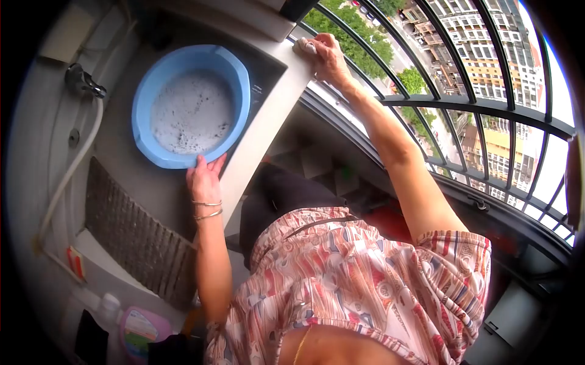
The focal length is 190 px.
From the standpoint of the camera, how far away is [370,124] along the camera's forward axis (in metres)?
0.315

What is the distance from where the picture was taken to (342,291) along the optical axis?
0.530 feet

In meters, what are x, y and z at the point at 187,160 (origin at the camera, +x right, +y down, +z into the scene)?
(-0.228, -0.048, 0.356)

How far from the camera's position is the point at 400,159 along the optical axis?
0.284 m

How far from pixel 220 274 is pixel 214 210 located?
0.397 feet

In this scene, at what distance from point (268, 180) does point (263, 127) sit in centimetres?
37.6

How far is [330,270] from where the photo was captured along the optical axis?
18.8cm

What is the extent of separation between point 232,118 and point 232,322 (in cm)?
40.9

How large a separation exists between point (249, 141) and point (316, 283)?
0.936ft

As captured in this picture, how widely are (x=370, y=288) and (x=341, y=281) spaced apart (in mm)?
34

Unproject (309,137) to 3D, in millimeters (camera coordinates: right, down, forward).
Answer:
(127, -342, 1421)

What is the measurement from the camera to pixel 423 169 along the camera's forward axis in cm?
23.8

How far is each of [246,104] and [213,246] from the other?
0.957 ft

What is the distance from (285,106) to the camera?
368mm

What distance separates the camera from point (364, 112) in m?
0.316

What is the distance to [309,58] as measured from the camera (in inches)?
13.09

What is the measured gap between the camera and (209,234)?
31.1cm

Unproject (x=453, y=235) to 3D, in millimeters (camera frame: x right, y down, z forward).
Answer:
(166, 55, 136)
